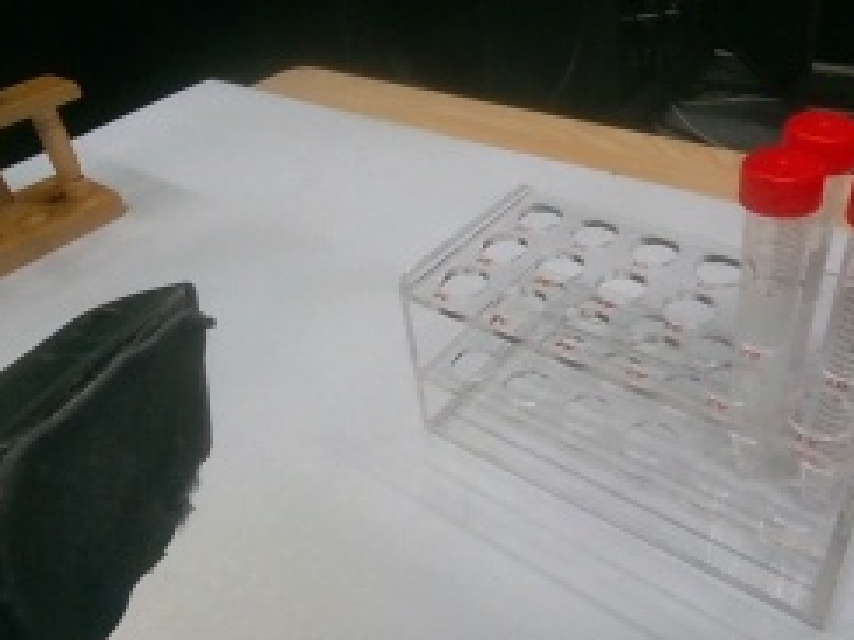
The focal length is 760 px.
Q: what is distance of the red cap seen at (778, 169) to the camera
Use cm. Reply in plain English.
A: Seen from the camera, the red cap seen at (778, 169) lies at a depth of 19.2 cm.
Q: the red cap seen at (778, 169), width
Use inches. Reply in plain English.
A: The red cap seen at (778, 169) has a width of 0.8 in.
